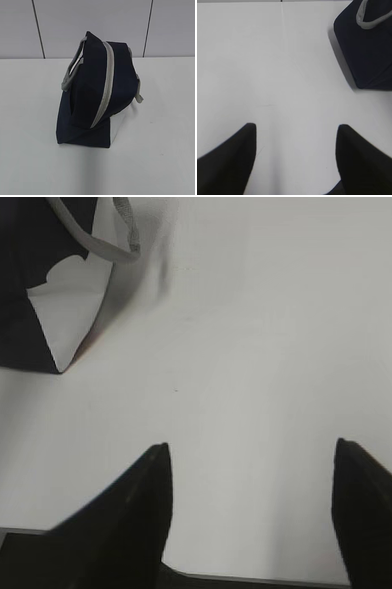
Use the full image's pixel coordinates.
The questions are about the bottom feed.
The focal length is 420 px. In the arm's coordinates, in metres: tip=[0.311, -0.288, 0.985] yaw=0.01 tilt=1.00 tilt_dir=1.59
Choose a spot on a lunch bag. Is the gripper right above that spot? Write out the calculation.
Lunch bag: pixel (33, 291)
Where the gripper would land: (251, 582)
Gap right in the image ≈ -0.189 m
Gap up in the image ≈ 0.229 m
Image right, in the arm's axes = (cos(yaw), sin(yaw)) = (cos(0.01), sin(0.01)) = (1.000, 0.010)
Image up, in the arm's axes = (-sin(yaw), cos(yaw)) = (-0.010, 1.000)
Move = gap right × image right + gap up × image up = -0.189 × (1.000, 0.010) + 0.229 × (-0.010, 1.000) = (-0.191, 0.227) m
New position = tip + move = (0.311, -0.288) + (-0.191, 0.227) = (0.120, -0.061) m
Distance to move = √((-0.191)² + 0.227²) = 0.297 m
Lined up (within 0.02 m)? 0.297 ≥ 0.02, so no
